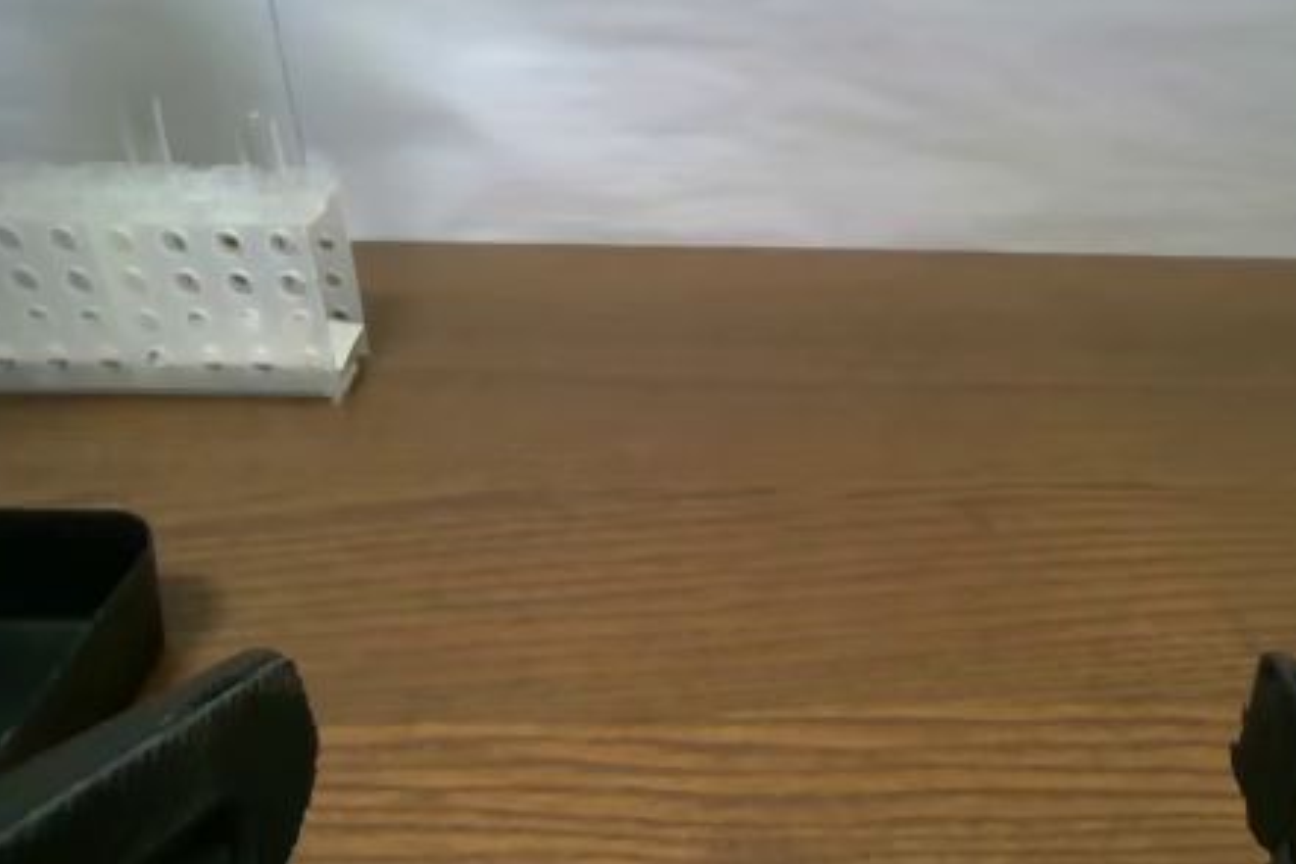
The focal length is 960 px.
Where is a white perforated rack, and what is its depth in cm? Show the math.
Location: (101, 277)
Edge pixels: (116, 166), (116, 392)
Size in the image = 392 - 166 = 226 px
Real size: about 10.1 cm
Depth = focal length * real size / size in the image = 960 * 10.1 / 226 = 42.9 cm
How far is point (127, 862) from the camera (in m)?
0.07
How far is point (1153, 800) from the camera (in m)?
0.29
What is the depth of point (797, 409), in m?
0.47
